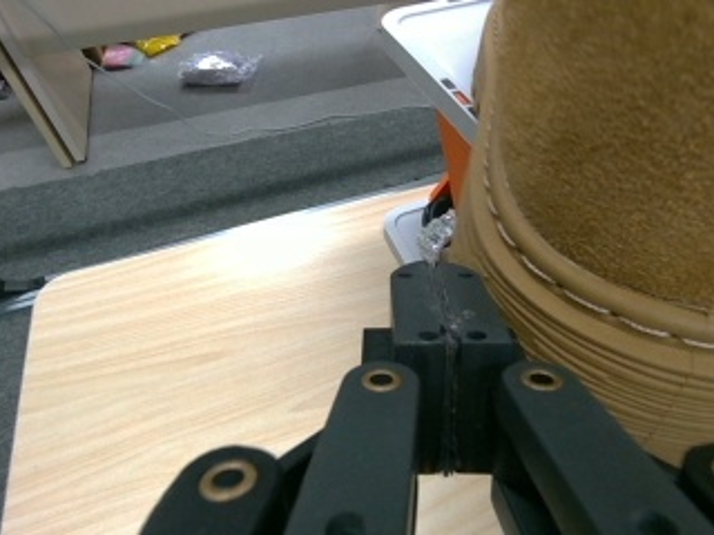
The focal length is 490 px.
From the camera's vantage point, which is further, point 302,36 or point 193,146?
point 302,36

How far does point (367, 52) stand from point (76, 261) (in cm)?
130.7

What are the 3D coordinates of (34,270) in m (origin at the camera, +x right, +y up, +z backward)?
(-0.803, -0.008, -1.262)

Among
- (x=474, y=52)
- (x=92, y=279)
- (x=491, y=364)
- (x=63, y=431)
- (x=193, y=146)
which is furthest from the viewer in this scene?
(x=193, y=146)

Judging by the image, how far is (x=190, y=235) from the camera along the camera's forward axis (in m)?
1.313

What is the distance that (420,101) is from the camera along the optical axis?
169.1 centimetres

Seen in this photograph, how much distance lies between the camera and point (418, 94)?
5.639ft

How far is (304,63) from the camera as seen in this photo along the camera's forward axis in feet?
6.217

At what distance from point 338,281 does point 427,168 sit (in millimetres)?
1147

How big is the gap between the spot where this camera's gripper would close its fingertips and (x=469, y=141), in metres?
0.123

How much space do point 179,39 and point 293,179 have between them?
3.497 ft

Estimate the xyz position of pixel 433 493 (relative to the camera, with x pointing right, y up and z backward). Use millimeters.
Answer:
(44, -128, -271)

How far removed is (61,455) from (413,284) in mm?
295

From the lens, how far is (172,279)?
0.384 meters

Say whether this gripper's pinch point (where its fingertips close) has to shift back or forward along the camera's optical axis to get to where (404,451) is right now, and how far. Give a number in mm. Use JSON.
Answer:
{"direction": "back", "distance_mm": 56}

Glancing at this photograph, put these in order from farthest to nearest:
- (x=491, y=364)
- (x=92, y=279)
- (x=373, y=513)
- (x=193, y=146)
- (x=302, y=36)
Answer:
1. (x=302, y=36)
2. (x=193, y=146)
3. (x=92, y=279)
4. (x=491, y=364)
5. (x=373, y=513)

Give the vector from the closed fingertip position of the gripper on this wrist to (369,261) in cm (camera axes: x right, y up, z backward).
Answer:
(-0.8, 1.2, -27.1)

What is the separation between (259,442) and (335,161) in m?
1.266

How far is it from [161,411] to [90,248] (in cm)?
114.4

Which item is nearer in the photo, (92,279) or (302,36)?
(92,279)

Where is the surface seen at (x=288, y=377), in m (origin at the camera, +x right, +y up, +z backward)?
(-0.044, -0.073, -0.324)

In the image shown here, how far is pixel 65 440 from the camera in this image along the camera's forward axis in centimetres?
30.6

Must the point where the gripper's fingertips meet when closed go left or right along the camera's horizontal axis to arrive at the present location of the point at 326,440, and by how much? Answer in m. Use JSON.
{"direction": "left", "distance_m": 0.021}

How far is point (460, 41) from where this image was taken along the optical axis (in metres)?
0.258

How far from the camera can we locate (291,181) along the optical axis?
1.434m

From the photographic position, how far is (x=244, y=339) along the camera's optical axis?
0.345 m

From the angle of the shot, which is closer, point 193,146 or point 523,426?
point 523,426
